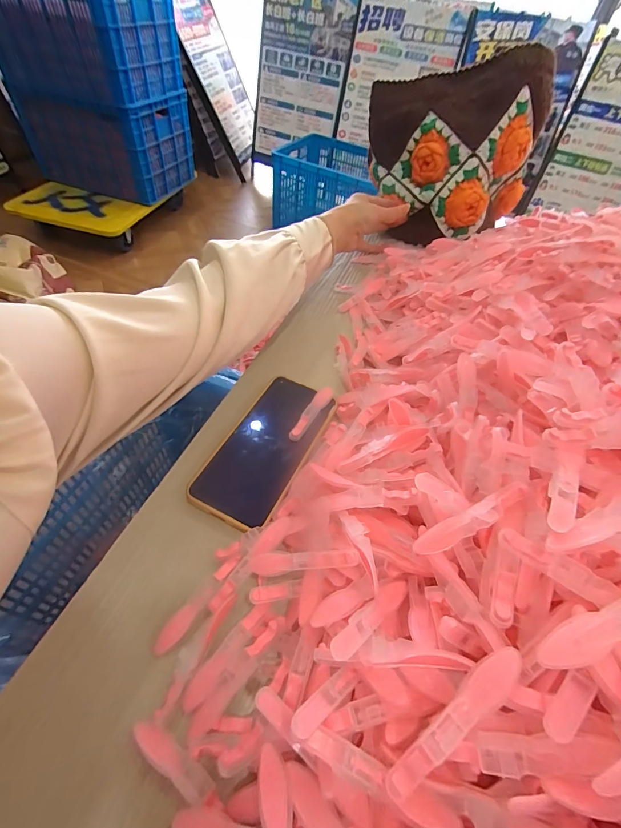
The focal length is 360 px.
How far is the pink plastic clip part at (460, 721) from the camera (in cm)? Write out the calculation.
Edge pixels: (386, 788), (519, 654)
True size across the line of sight ≈ 8.2 cm
Apparent size = √((519 − 386)² + (788 − 654)²) = 189 px
Depth = focal length × true size ÷ apparent size = 360 × 8.2 ÷ 189 = 15.6 cm
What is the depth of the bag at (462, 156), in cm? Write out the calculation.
Edge pixels: (549, 48), (391, 236)
True size across the line of sight ≈ 37.7 cm
Apparent size = √((549 − 391)² + (236 − 48)²) = 246 px
Depth = focal length × true size ÷ apparent size = 360 × 37.7 ÷ 246 = 55.2 cm
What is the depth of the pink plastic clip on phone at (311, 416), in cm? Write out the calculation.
Edge pixels: (331, 389), (289, 439)
True size across the line of sight ≈ 6.3 cm
Apparent size = √((331 − 289)² + (439 − 389)²) = 65 px
Depth = focal length × true size ÷ apparent size = 360 × 6.3 ÷ 65 = 34.9 cm
